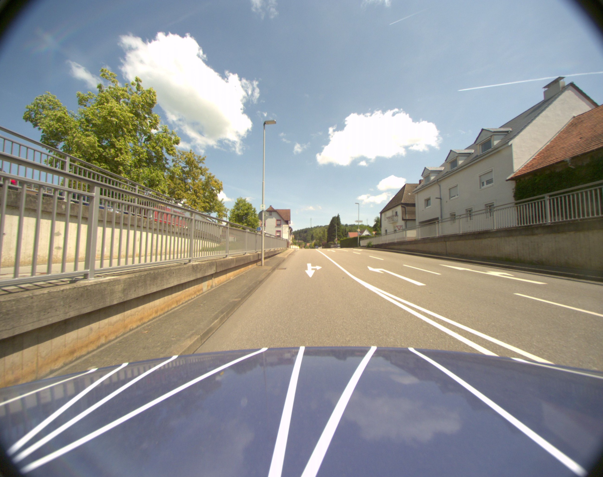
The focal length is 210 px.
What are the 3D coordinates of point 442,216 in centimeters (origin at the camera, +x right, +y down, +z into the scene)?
(1623, -276, 2458)

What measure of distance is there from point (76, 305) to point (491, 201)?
2526 centimetres

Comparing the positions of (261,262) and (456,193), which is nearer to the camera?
(261,262)

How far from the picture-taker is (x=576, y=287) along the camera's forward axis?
6.32 meters

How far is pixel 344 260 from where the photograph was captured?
15.7 m

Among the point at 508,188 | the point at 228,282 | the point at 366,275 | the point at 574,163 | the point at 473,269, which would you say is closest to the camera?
the point at 228,282

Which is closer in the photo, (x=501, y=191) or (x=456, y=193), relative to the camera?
(x=501, y=191)

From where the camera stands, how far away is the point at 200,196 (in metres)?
20.1

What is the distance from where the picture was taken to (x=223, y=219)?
75.4 ft

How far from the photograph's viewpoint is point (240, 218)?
36.3 m

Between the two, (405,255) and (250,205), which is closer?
(405,255)

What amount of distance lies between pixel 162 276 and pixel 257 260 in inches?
281

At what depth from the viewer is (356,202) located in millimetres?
39240

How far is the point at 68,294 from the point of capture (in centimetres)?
258

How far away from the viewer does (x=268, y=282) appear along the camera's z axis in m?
8.54

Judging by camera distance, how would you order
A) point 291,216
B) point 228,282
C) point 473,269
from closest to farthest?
point 228,282
point 473,269
point 291,216

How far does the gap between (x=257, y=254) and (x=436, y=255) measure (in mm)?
13124

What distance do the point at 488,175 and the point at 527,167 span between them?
293 cm

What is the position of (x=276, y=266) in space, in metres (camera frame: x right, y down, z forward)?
(-1.56, 1.50, 12.45)

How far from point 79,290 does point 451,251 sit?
1749cm

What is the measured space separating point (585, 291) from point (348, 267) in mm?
8175

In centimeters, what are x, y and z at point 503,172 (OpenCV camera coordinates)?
(1649, -559, 1741)

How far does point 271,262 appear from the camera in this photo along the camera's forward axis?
14529 mm
